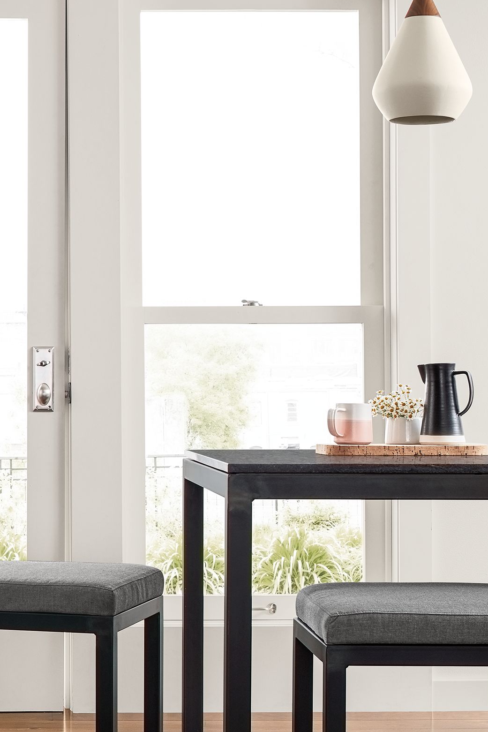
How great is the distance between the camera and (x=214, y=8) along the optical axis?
3838mm

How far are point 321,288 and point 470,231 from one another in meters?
0.49

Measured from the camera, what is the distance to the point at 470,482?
7.98 feet

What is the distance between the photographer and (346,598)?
2404mm

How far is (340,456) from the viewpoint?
280 centimetres

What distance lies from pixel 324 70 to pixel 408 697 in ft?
6.41

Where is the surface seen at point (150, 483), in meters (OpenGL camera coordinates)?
(-0.29, -0.36, -3.80)

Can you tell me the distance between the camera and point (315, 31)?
3.87m

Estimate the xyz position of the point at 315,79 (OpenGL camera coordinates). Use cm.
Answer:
(23, 90, -387)

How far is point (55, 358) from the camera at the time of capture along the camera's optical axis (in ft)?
12.4

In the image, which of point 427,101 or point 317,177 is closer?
point 427,101

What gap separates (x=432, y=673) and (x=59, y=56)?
220cm

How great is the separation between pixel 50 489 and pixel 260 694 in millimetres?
891

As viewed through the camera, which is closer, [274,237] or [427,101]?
[427,101]

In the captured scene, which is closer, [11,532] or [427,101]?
[427,101]

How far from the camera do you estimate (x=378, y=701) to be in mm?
3687

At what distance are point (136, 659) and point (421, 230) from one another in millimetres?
1545

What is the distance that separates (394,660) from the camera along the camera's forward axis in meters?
2.29

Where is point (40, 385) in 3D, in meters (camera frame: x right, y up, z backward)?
(-0.62, -0.06, -3.78)

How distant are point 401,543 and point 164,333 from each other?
97cm

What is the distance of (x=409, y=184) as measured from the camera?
12.2 feet
